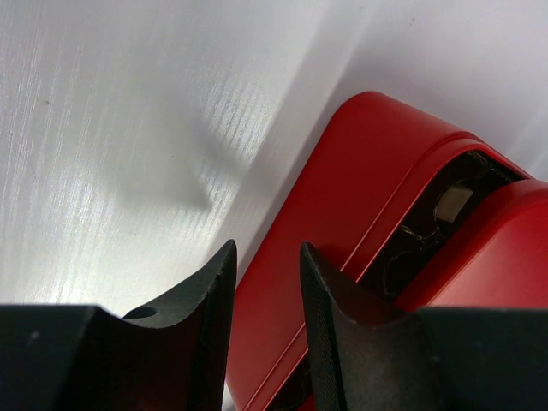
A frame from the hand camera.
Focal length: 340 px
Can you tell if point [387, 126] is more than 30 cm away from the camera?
No

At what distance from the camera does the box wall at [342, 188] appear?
Around 14.1 cm

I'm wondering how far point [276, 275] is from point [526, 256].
Around 10.7 cm

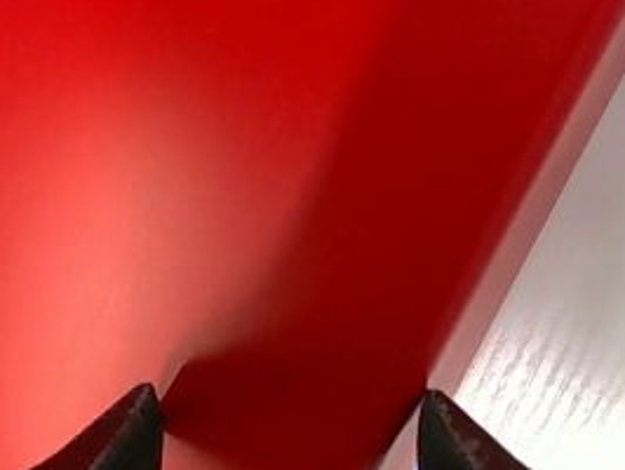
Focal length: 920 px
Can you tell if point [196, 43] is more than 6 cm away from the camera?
Yes

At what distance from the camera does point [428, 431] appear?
Around 13.7 cm

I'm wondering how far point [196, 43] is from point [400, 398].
Around 6.2 cm

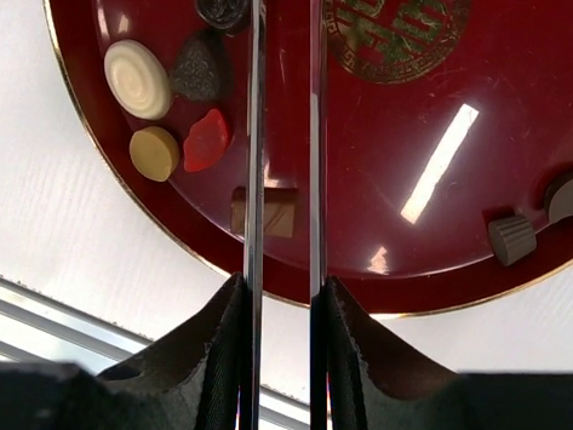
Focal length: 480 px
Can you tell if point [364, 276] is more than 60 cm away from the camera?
No

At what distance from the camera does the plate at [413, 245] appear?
Around 25.7 cm

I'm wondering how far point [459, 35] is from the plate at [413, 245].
Around 10.7 cm

